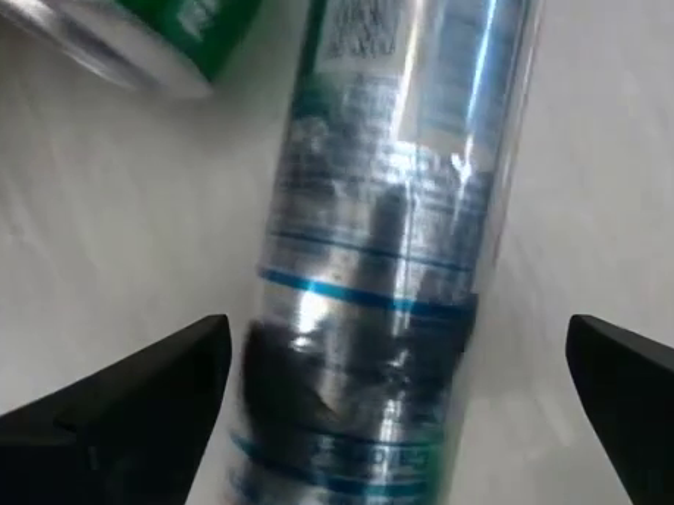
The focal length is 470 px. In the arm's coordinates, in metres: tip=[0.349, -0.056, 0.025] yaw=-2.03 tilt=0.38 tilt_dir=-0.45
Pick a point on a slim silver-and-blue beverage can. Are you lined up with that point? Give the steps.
Slim silver-and-blue beverage can: at (373, 251)
Going straight down, the gripper lands at: (397, 344)
Gap right in the picture ≈ -0.006 m
Gap up in the picture ≈ 0.021 m
Picture right, in the arm's axes = (cos(yaw), sin(yaw)) = (cos(-2.03), sin(-2.03)) = (-0.443, -0.896)
Picture up, in the arm's axes = (-sin(yaw), cos(yaw)) = (0.896, -0.443)
Move = gap right × picture right + gap up × picture up = -0.006 × (-0.443, -0.896) + 0.021 × (0.896, -0.443) = (0.021, -0.004) m
New position = tip + move = (0.349, -0.056) + (0.021, -0.004) = (0.370, -0.060) m
Distance to move = √(0.021² + (-0.004)²) = 0.021 m
Lined up (within 0.02 m)? 0.021 ≥ 0.02, so no
